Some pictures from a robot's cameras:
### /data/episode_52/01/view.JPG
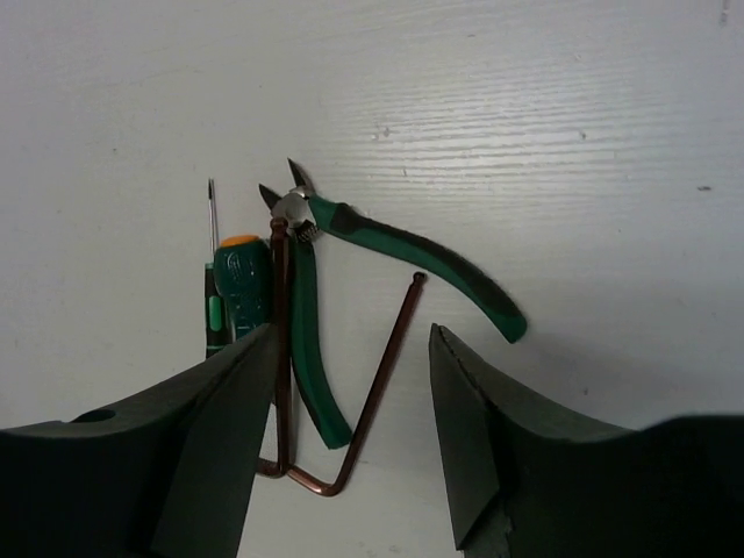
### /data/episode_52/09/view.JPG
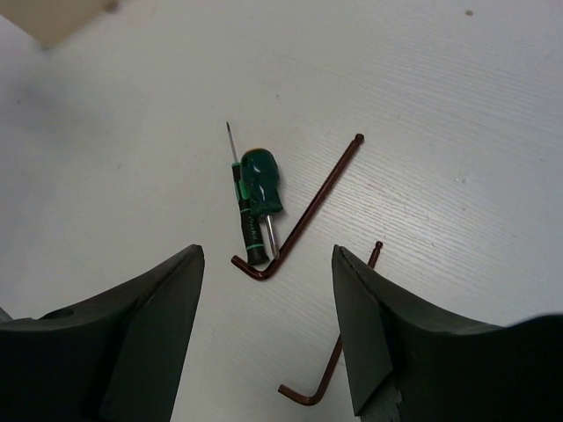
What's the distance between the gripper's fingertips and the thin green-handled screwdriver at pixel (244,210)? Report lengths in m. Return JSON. {"result_m": 0.166}
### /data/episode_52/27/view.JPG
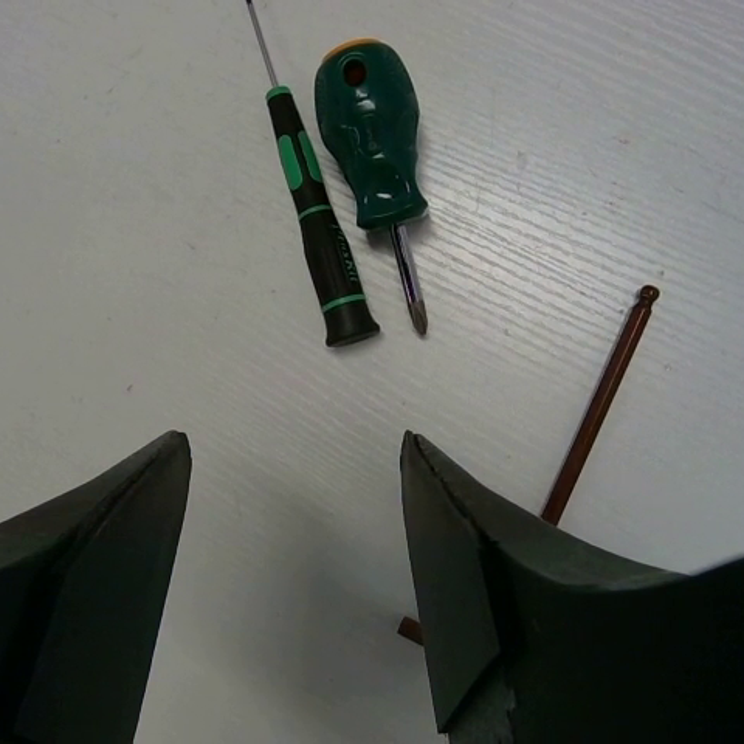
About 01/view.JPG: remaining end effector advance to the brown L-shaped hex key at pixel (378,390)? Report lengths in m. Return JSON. {"result_m": 0.029}
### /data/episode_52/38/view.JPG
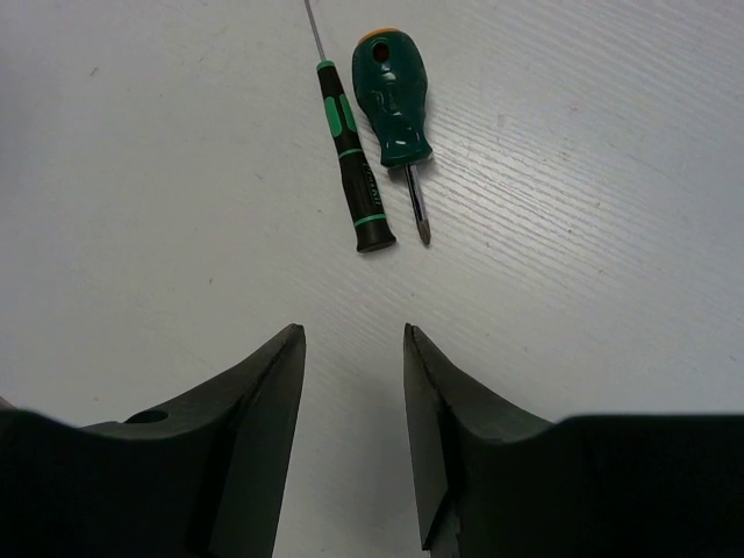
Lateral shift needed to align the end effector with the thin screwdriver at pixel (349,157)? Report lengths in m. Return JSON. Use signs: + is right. {"right_m": -0.006}
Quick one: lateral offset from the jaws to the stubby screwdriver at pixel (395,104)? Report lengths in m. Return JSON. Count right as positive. {"right_m": 0.016}
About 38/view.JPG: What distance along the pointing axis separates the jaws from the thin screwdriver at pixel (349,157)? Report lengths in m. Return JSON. {"result_m": 0.106}
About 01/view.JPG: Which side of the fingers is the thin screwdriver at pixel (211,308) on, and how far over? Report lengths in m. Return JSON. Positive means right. {"right_m": -0.089}
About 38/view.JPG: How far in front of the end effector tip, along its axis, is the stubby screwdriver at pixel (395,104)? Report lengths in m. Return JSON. {"result_m": 0.108}
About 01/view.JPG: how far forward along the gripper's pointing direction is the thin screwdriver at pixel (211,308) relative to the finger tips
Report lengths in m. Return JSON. {"result_m": 0.077}
